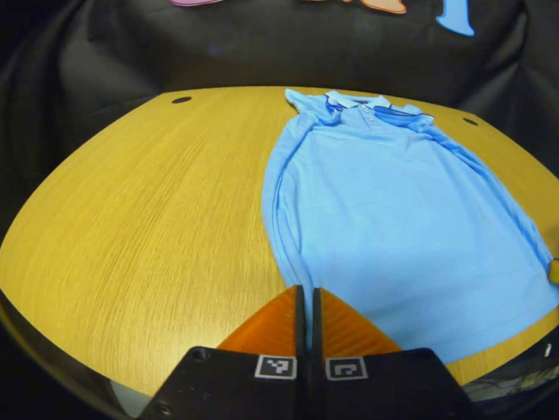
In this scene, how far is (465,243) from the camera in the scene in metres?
0.17

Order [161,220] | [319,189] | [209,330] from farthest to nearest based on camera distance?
1. [319,189]
2. [161,220]
3. [209,330]

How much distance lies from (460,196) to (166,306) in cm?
32.0

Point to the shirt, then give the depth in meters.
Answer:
[400,217], 0.200 meters

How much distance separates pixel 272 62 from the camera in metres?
0.53

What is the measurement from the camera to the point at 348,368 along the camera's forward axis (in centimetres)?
6.1

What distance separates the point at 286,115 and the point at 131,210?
31.3 cm

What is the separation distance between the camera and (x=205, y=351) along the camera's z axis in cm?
7.2

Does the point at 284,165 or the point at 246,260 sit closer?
the point at 246,260

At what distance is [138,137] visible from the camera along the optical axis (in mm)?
350

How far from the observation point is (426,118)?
1.113ft

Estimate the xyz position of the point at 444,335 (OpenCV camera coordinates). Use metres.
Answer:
(0.112, 0.106, 0.114)

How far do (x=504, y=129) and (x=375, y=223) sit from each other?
99.7 cm

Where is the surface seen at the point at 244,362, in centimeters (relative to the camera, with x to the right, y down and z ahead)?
(-1.5, 6.3, 6.8)

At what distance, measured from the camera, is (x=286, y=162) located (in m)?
0.27

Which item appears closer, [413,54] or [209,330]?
[209,330]

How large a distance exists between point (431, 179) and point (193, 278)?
0.28 m

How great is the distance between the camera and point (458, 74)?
0.46 metres
